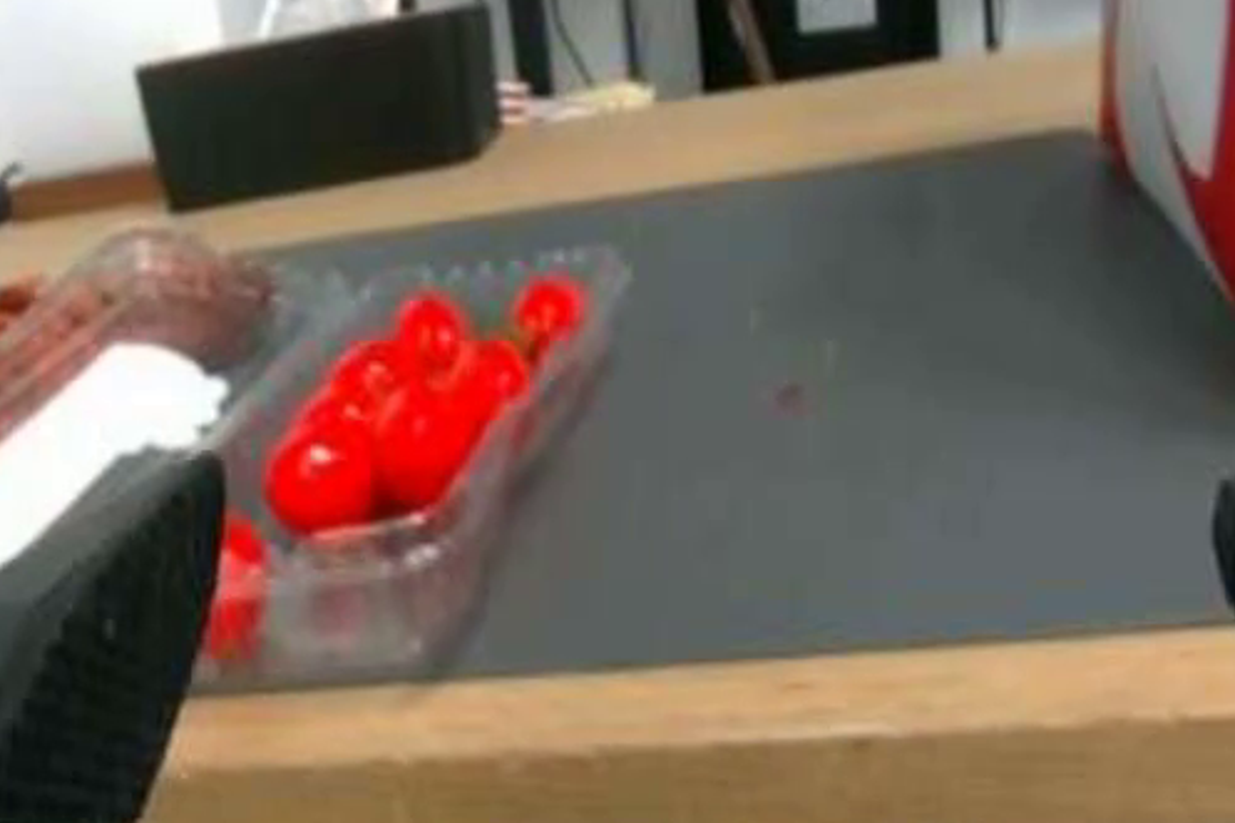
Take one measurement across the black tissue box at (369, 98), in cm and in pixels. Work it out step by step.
True size ~ 23.8 cm
Opposite edges: (151, 139), (493, 76)
Size in pixels = sqrt((493 - 151)**2 + (139 - 76)**2) = 348 px
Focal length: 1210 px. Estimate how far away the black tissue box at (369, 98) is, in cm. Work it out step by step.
Distance from the camera = focal length * true size / size in pixels = 1210 * 23.8 / 348 = 82.8 cm
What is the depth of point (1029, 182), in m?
0.543
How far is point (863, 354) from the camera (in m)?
0.406
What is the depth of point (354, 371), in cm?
40.6
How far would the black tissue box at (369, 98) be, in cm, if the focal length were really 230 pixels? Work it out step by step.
Distance from the camera = focal length * true size / size in pixels = 230 * 23.8 / 348 = 15.7 cm
